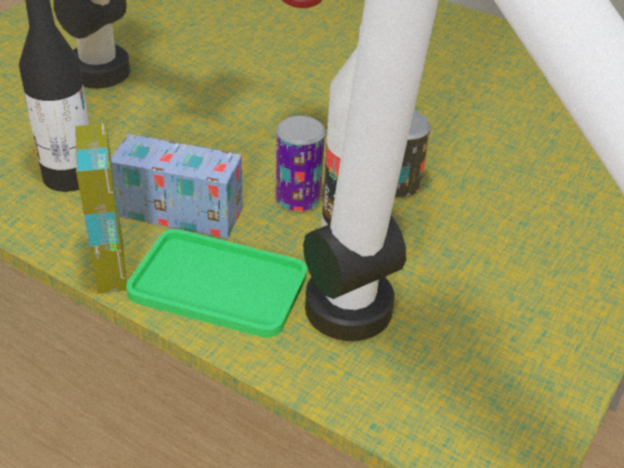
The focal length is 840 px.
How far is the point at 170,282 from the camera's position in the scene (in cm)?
106.3

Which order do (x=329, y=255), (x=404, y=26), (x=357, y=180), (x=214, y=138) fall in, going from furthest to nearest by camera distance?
1. (x=214, y=138)
2. (x=329, y=255)
3. (x=357, y=180)
4. (x=404, y=26)

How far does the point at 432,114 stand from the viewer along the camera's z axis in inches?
54.72

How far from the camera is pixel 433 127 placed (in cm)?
136.1

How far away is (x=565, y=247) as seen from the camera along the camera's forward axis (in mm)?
1151

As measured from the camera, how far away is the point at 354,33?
1.590 meters

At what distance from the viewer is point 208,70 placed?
1.466 m

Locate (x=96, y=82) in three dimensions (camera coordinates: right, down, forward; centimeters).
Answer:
(-35.6, -25.1, 139.2)

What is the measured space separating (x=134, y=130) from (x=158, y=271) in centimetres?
32.9

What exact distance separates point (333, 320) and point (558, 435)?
11.02 inches

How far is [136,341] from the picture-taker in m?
2.185

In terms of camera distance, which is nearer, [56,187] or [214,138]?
[56,187]

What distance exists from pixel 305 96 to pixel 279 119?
0.085 meters

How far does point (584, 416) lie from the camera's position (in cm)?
93.6

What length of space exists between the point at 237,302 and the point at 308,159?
8.63 inches

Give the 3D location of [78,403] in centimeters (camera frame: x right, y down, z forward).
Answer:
(-56.2, 40.8, 202.9)

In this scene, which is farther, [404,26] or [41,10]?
[41,10]
